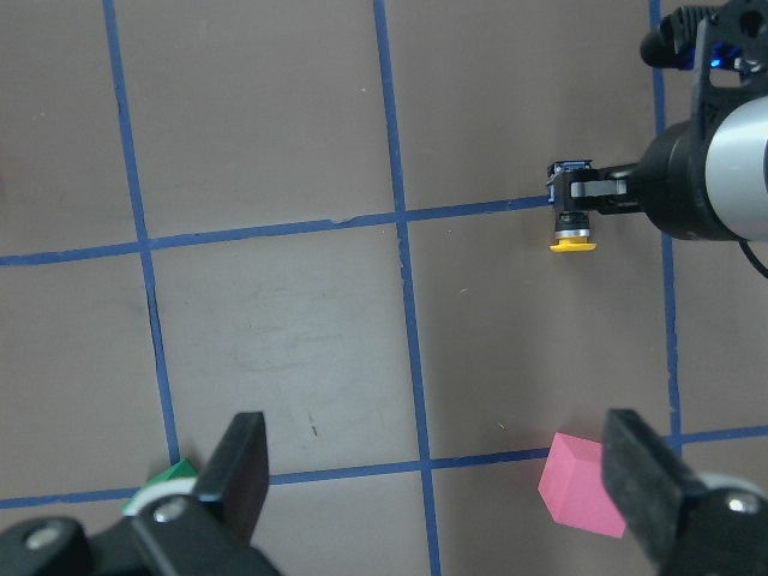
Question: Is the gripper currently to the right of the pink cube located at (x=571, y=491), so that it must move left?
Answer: no

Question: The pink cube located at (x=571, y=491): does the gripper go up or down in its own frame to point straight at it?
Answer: down

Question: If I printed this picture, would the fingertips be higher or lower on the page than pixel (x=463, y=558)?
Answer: higher

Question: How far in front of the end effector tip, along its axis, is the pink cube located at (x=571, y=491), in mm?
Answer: 281

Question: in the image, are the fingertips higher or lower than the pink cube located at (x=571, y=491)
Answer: higher

